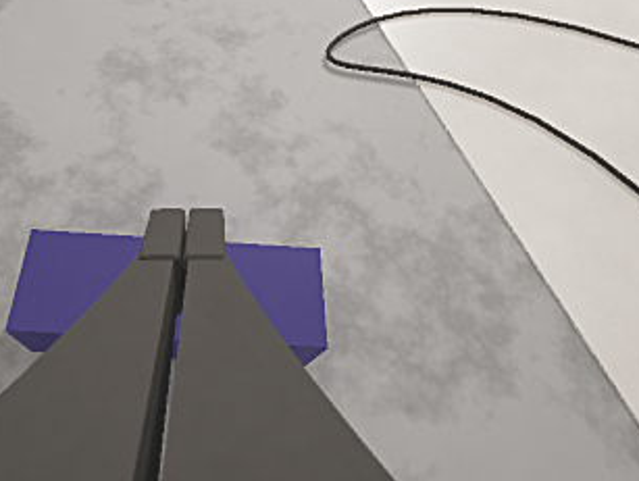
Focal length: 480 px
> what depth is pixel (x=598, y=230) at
29.9 cm
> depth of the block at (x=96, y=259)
17.9 cm
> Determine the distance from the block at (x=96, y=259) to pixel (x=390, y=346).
13.8 cm
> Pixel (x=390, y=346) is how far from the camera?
24.1 cm
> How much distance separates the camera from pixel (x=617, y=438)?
25.3 cm
